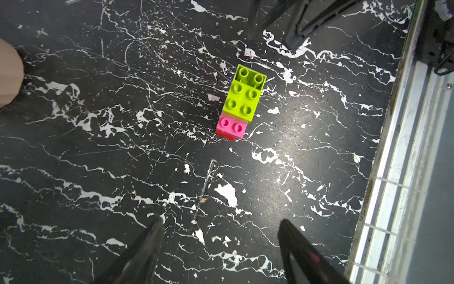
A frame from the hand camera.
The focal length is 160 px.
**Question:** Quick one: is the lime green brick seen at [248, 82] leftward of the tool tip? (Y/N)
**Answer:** N

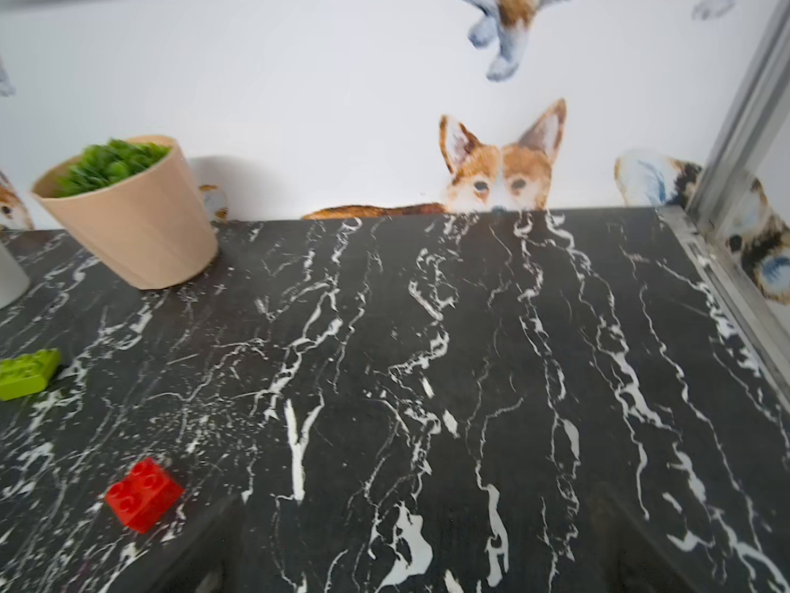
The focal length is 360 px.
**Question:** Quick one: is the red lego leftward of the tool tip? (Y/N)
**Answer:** Y

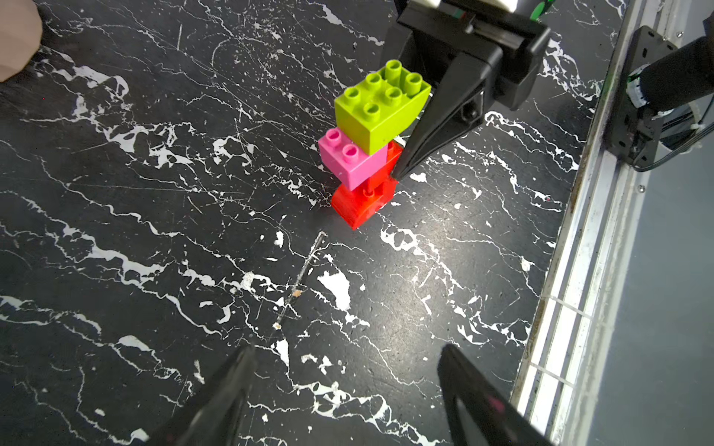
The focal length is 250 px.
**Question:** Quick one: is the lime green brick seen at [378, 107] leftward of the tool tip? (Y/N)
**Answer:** N

